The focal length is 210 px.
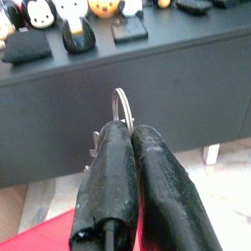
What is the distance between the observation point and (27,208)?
839mm

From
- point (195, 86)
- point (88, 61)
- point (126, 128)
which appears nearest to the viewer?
point (126, 128)

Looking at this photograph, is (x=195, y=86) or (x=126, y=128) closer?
(x=126, y=128)

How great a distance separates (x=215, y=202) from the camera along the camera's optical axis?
2.559ft

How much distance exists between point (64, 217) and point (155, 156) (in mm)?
297

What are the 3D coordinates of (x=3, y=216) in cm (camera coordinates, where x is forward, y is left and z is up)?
(69.3, 41.1, -30.5)

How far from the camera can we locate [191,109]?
560 millimetres

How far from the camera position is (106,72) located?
453mm

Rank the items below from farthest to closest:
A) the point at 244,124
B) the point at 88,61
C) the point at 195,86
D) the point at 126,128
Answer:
the point at 244,124, the point at 195,86, the point at 88,61, the point at 126,128

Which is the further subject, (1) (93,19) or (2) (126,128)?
(1) (93,19)

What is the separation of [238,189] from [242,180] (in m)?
0.04

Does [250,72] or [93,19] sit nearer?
[250,72]

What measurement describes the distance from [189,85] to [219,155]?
0.54 metres

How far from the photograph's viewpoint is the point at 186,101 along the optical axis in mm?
540

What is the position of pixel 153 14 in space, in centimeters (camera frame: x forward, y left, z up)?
(60.7, -7.9, 31.7)

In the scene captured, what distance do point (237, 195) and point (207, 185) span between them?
101 millimetres

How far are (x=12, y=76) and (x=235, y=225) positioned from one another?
0.79 m

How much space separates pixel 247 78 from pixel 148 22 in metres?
0.29

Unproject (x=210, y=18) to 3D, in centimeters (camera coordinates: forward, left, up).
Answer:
(51.4, -20.4, 25.8)

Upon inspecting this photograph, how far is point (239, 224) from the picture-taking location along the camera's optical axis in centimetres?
71.8

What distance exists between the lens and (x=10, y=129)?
50.2cm

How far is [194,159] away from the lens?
0.93m

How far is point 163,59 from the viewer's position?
456 millimetres
